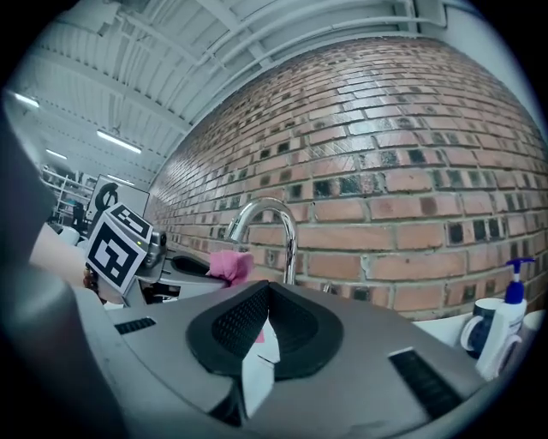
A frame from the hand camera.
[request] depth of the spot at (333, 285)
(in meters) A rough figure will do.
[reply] 0.24
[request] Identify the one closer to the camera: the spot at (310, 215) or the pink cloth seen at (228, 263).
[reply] pink cloth seen at (228, 263)
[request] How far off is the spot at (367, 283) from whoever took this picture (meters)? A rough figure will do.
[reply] 0.21
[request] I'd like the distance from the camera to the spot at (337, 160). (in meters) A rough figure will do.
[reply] 0.30
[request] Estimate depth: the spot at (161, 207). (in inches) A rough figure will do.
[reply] 51
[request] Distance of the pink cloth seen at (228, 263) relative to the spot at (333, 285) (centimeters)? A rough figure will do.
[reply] 22
